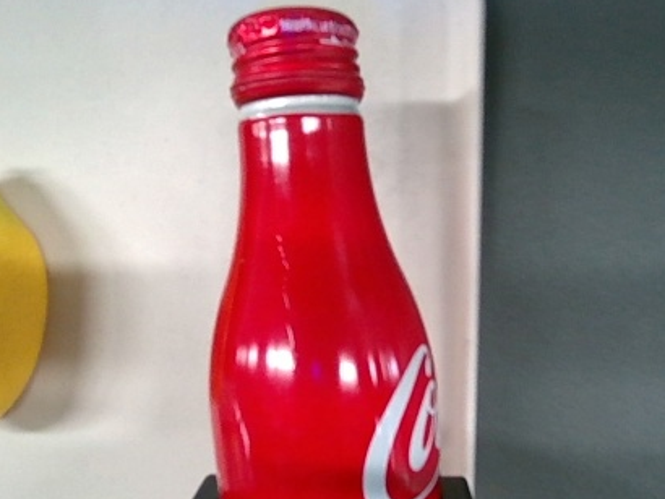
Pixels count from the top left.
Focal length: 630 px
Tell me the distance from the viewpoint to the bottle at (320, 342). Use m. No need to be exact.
0.11 metres

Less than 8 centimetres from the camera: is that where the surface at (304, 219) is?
nope

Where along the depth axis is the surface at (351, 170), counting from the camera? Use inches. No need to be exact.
5 inches

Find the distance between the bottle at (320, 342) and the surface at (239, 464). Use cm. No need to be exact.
3 centimetres

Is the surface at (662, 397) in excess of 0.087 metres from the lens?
yep

